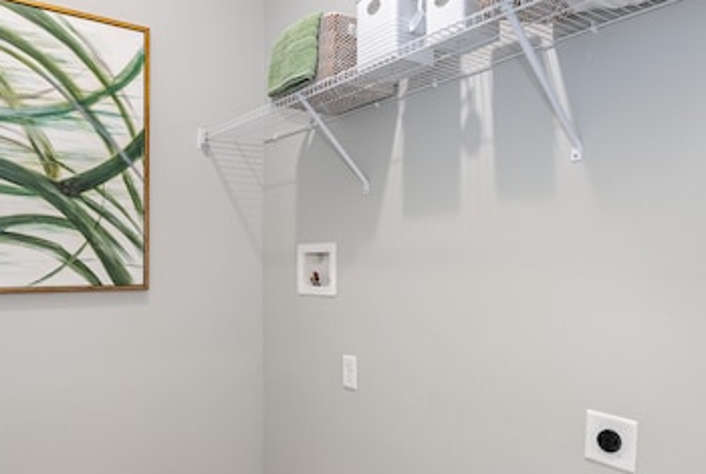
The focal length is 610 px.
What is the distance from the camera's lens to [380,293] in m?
1.92

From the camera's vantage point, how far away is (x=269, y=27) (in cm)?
251

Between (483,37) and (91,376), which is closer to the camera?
(483,37)

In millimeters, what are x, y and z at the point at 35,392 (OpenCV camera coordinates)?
(-1057, 516, 1917)

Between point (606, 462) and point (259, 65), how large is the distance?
1910 mm

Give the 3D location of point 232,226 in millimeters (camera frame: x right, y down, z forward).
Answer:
(-487, -38, 2417)

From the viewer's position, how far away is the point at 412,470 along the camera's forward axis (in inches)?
71.0

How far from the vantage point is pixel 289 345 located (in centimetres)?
233

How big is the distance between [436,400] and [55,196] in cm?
139

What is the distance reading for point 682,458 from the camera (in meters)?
1.24

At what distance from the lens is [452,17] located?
4.77 ft

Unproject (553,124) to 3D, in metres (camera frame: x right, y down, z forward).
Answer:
(0.46, -0.26, 1.47)

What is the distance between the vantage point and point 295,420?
2.29m

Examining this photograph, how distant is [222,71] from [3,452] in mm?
1588

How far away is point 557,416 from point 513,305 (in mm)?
276

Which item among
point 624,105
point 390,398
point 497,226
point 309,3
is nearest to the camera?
point 624,105

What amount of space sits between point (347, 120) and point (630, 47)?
0.94m

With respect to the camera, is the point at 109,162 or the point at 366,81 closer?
the point at 366,81

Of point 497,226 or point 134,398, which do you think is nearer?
point 497,226

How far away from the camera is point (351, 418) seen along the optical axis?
79.7 inches

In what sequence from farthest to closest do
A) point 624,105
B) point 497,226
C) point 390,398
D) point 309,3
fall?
point 309,3 > point 390,398 > point 497,226 > point 624,105

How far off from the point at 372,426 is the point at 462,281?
0.61 metres

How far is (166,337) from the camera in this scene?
2.22 m
